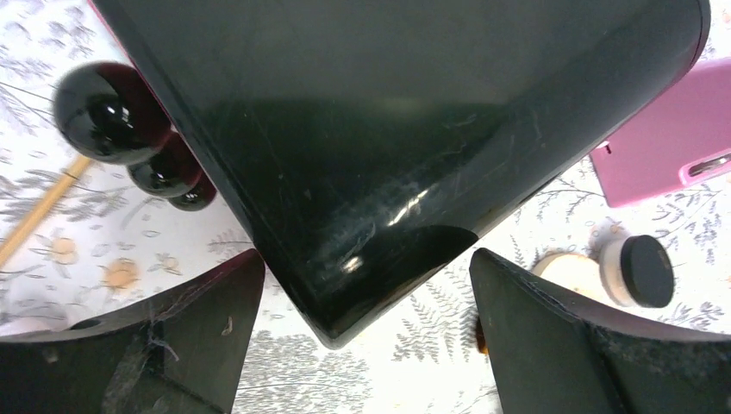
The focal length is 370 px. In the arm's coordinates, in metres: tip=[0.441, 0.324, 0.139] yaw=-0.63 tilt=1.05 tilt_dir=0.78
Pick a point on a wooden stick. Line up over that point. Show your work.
Wooden stick: pixel (34, 217)
Going straight down, the gripper lands at: (367, 257)
Offset right in the picture ≈ -0.183 m
Offset up in the picture ≈ 0.029 m
Picture right, in the arm's axes = (cos(yaw), sin(yaw)) = (cos(-0.63), sin(-0.63)) = (0.808, -0.589)
Picture up, in the arm's axes = (-sin(yaw), cos(yaw)) = (0.589, 0.808)
Move = offset right × picture right + offset up × picture up = -0.183 × (0.808, -0.589) + 0.029 × (0.589, 0.808) = (-0.131, 0.131) m
Target = tip + move = (0.441, 0.324) + (-0.131, 0.131) = (0.310, 0.455) m
Distance to move = √((-0.131)² + 0.131²) = 0.185 m
Lined up to begin with (within 0.02 m)? 0.185 ≥ 0.02, so no
